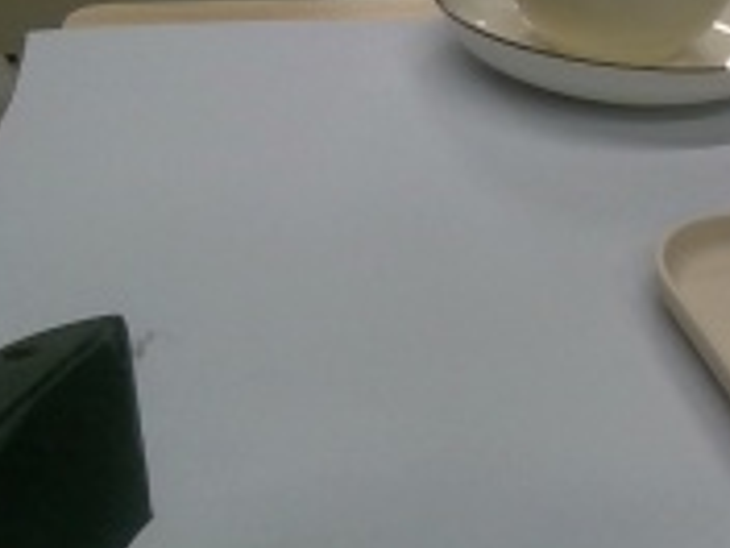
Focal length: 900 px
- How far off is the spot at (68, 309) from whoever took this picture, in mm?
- 286 mm
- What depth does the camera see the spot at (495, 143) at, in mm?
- 369 mm
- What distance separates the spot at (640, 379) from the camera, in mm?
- 251 mm
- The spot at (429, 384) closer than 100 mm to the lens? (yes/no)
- no
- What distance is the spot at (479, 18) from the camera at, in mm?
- 448 mm
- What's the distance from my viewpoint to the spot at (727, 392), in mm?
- 244 mm
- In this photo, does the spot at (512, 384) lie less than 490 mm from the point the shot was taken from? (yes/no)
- yes
